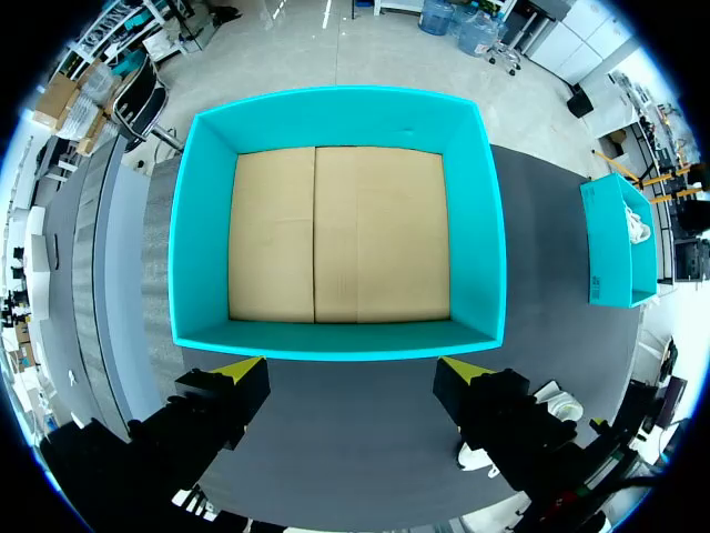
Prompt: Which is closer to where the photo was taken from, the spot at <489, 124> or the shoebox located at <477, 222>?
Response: shoebox located at <477, 222>

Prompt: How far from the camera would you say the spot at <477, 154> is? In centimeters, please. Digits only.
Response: 23.1

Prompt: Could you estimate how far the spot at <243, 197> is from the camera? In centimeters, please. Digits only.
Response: 34.1

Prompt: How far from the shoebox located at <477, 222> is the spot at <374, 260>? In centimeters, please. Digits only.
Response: 15.6

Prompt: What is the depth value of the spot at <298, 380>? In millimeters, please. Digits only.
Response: 346

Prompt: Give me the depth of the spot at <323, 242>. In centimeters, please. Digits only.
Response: 34.3

